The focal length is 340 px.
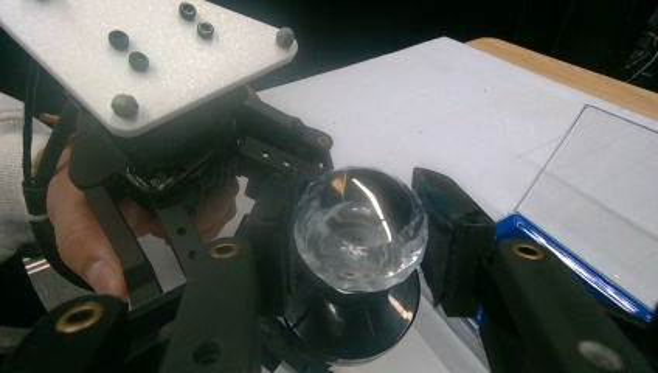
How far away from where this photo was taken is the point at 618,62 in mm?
1444

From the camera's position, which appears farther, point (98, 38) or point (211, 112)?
point (211, 112)

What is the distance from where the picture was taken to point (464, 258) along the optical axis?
76 mm

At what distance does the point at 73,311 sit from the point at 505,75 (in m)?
0.488

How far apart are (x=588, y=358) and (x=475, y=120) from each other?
13.79 inches

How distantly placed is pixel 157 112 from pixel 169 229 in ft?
0.183

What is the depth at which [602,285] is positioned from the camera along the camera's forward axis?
19.6cm

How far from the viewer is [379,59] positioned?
49.6cm

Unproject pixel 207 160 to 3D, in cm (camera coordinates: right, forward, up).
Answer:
(-4.9, 13.6, 1.0)

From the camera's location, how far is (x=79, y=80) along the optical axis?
3.06 inches

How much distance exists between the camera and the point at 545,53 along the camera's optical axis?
4.225ft

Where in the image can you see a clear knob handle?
[357, 226]

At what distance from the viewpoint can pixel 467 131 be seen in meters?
0.347

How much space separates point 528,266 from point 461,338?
6.11 inches

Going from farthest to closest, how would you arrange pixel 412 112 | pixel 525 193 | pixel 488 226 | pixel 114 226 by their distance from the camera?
pixel 412 112
pixel 525 193
pixel 114 226
pixel 488 226

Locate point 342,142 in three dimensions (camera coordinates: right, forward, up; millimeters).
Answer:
(14, 352, 46)

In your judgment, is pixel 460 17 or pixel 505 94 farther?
pixel 460 17

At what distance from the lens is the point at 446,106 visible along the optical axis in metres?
0.386
